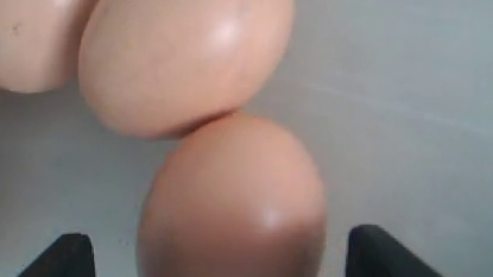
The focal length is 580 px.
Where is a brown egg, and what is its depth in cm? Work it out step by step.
Location: (231, 239)
Edges: (144, 207), (318, 266)
Size in the image = sqrt((318 - 144)**2 + (266 - 207)**2) = 184 px
Real size ~ 3.9 cm
Depth = focal length * real size / size in the image = 580 * 3.9 / 184 = 12.3 cm
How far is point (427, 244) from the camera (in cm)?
14.8
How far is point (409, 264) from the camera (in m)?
0.10
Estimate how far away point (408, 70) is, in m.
0.15
